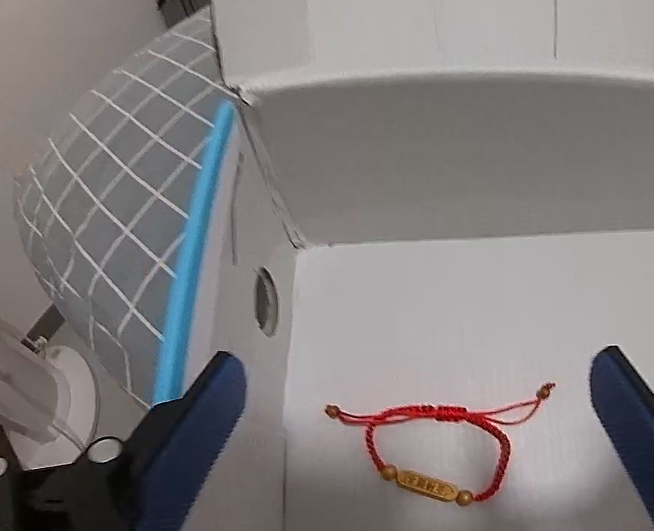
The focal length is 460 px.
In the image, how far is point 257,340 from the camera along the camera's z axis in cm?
20.5

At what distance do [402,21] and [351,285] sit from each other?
9.73 inches

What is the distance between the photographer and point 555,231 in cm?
25.2

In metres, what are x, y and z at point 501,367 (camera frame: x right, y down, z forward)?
(0.089, 0.055, 0.222)

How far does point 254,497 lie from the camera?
6.84 inches

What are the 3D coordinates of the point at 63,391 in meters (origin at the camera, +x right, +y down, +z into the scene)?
(-0.589, 0.277, 0.853)

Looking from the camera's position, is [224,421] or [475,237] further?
[475,237]

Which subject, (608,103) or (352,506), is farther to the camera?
(352,506)

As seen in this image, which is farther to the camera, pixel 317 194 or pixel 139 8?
pixel 139 8

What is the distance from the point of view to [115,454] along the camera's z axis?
0.073 metres

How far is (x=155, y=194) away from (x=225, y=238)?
0.191m

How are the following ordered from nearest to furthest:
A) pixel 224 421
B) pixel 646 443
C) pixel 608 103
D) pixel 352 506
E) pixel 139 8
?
pixel 646 443, pixel 224 421, pixel 608 103, pixel 352 506, pixel 139 8

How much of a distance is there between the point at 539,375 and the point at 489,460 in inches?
2.09

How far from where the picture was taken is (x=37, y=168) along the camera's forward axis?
1.322 ft

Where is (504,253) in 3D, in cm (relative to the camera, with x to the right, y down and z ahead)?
(10.4, -0.7, 25.5)

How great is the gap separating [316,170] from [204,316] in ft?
0.340

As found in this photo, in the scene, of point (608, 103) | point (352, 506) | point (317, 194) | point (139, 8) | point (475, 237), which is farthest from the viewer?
point (139, 8)

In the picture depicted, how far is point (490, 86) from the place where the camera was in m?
0.169

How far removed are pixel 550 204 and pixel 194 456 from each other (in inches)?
8.75

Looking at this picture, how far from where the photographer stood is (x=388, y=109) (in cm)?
18.5

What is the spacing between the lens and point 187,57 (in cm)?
41.3

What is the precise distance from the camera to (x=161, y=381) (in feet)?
0.409

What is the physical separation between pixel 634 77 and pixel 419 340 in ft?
0.563
